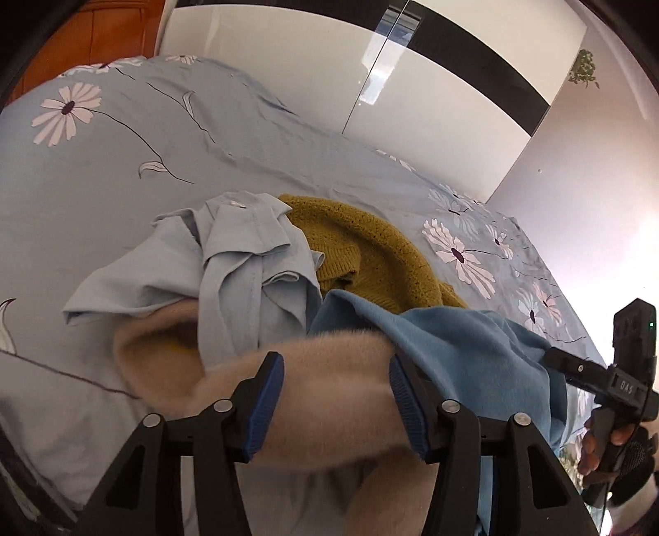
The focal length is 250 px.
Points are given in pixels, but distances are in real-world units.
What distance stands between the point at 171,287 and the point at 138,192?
0.237m

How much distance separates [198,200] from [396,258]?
1.037ft

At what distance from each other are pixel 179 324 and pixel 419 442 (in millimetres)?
188

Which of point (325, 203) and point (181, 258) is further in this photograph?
point (325, 203)

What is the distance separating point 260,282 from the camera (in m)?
0.204

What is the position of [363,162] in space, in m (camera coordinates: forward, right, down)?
(0.664, 0.091, -0.358)

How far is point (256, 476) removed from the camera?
15.4 cm

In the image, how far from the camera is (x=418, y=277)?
0.310 meters

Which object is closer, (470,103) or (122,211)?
(122,211)

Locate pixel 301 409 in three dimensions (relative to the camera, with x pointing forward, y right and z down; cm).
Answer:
(10.7, -1.4, 5.8)

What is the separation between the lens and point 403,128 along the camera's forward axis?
92.4 centimetres

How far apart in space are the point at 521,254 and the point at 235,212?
36.87 inches

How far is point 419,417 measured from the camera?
0.222ft

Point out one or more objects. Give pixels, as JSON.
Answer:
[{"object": "beige fuzzy sweater", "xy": [330, 388]}]

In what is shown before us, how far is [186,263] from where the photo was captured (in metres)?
0.183

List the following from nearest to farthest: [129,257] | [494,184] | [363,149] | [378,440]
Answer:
[378,440] < [129,257] < [363,149] < [494,184]

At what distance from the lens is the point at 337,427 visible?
103 millimetres

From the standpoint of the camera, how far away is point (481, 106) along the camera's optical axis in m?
0.762
